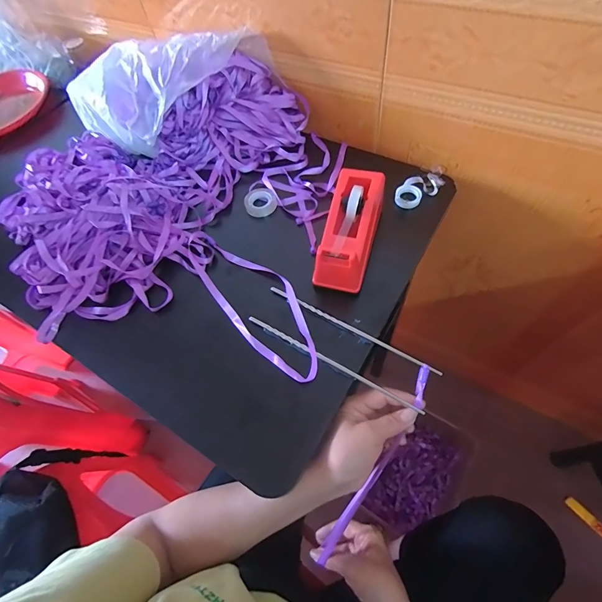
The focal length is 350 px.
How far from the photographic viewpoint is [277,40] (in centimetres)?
55.0

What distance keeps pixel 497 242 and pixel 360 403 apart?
0.42m

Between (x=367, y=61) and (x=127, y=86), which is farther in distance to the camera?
(x=127, y=86)

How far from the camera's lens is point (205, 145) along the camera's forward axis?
1.915 ft

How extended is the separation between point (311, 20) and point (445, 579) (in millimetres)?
815

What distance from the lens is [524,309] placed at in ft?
2.38

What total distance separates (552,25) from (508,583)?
68.4 centimetres

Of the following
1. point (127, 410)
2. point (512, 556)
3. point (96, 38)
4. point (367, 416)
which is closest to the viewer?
point (367, 416)

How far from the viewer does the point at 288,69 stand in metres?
0.57

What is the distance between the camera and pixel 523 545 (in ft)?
1.62

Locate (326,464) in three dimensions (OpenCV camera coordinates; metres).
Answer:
(0.026, 0.165, 0.353)

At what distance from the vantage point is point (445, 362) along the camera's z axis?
3.148 feet

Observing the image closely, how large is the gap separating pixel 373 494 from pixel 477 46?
0.93m

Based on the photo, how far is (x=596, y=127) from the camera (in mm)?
419

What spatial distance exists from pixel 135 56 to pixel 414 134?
0.45m

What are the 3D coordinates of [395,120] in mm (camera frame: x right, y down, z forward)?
(148, -282, 544)

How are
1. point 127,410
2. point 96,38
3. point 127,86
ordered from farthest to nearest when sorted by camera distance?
point 127,410 > point 96,38 > point 127,86

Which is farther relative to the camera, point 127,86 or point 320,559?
point 127,86

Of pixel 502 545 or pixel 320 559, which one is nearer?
pixel 320 559

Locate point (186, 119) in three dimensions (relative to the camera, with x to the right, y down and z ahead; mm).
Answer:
(-188, -299, 573)

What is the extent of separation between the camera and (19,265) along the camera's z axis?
1.620 ft

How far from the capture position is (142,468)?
1.01 m

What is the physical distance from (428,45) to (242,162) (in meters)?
0.30
